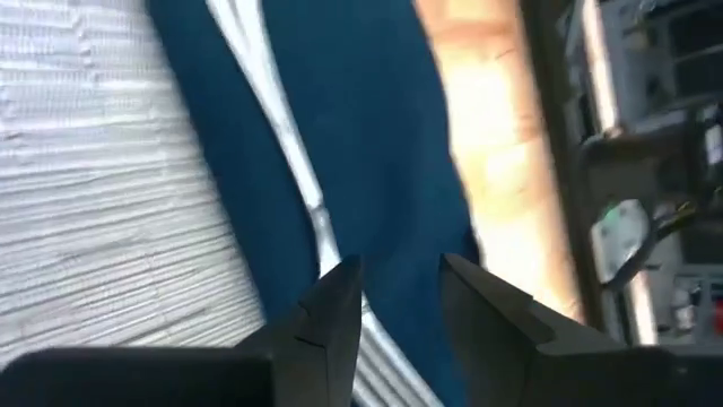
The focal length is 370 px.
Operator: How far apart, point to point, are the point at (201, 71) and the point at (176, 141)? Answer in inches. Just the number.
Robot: 1.0
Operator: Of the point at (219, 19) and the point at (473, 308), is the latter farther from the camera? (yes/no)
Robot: no
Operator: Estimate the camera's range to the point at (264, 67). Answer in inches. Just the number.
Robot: 5.4
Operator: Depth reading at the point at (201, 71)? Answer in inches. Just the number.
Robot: 4.8
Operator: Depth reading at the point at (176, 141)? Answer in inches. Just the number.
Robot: 4.6
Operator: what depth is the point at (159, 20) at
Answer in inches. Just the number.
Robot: 4.6
